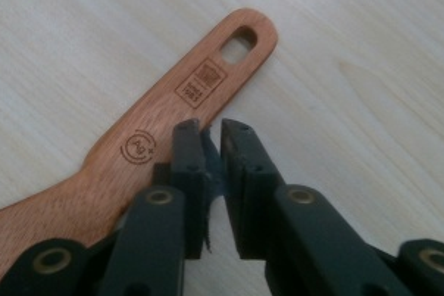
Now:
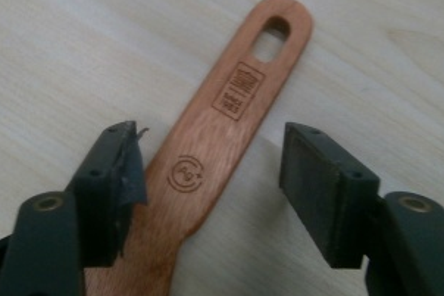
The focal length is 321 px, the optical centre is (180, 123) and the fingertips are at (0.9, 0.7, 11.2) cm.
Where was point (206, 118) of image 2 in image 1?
[167, 101]
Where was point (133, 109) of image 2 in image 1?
[100, 82]
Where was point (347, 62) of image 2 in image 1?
[301, 81]
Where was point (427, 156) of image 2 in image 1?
[352, 175]
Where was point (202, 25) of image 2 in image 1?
[179, 20]
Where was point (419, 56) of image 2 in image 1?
[361, 89]
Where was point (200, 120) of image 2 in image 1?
[161, 101]
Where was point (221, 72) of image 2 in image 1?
[188, 64]
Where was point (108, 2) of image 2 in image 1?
out of view
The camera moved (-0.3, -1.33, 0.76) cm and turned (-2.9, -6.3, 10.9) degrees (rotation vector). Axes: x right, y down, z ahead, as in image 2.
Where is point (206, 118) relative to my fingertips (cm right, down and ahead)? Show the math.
Same point in image 1: (167, 101)
Lens distortion: small
With the camera's turn undone = (167, 101) rotated by (2.9, 6.3, -10.9) degrees = (197, 84)
Parallax in y = 84 − 118 = -34 px
Pixels from centre = 84 − 123 = -39 px
Depth = (focal length × move down − pixels from centre × move ahead) / parallax = (321 × (-1.33) − (-39) × 0.76) / (-34) = (-426.93 − (-29.64)) / (-34) = -397.29 / (-34) = 11.7 cm
Right of the camera = (x − centre x) × depth / focal length = (206 − 180) × 11.7 / 321 = 0.9 cm
Down from the camera = (y − centre y) × depth / focal length = (118 − 123) × 11.7 / 321 = -0.2 cm
From the fingertips = (right, down, depth) − fingertips = (0.9, -0.2, 11.7) − (0.9, 0.7, 11.2) = (0.0, -0.9, 0.5) cm
Between the fingers? maybe
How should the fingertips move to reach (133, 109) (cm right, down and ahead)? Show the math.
Same point in image 1: (100, 82)
Lens distortion: small
With the camera's turn undone = (100, 82) rotated by (2.9, 6.3, -10.9) degrees = (128, 79)
Parallax in y = 79 − 109 = -30 px
Pixels from centre = 79 − 123 = -44 px
Depth = (focal length × move down − pixels from centre × move ahead) / parallax = (321 × (-1.33) − (-44) × 0.76) / (-30) = (-426.93 − (-33.44)) / (-30) = -393.49 / (-30) = 13.1 cm
Right of the camera = (x − centre x) × depth / focal length = (133 − 180) × 13.1 / 321 = -1.9 cm
Down from the camera = (y − centre y) × depth / focal length = (109 − 123) × 13.1 / 321 = -0.6 cm
From the fingertips = (right, down, depth) − fingertips = (-1.9, -0.6, 13.1) − (0.9, 0.7, 11.2) = (-2.8, -1.3, 1.9) cm
Between the fingers? no
